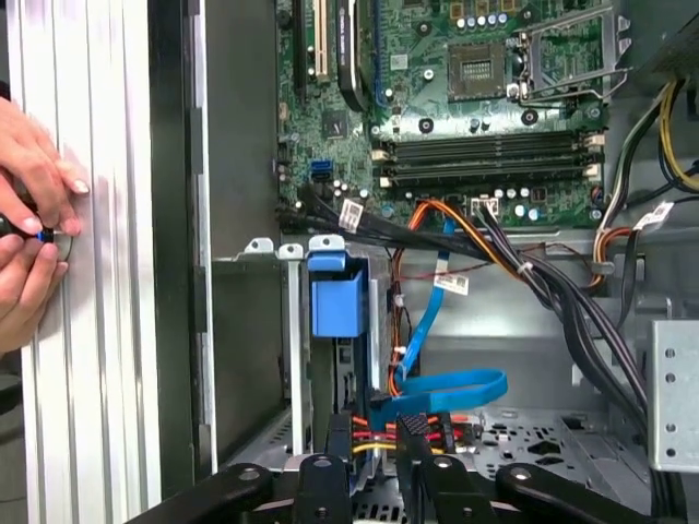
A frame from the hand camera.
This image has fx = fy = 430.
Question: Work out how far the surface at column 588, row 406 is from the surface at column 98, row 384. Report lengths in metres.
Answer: About 0.442 m.

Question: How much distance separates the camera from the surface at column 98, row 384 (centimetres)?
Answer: It's roughly 42.5 cm from the lens.

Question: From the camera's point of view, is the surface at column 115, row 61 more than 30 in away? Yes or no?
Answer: No.

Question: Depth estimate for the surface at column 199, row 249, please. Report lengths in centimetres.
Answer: About 20.9 cm.

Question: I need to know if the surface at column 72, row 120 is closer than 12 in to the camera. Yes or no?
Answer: No.

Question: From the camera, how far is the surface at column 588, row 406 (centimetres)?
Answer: 33.0 cm or so.

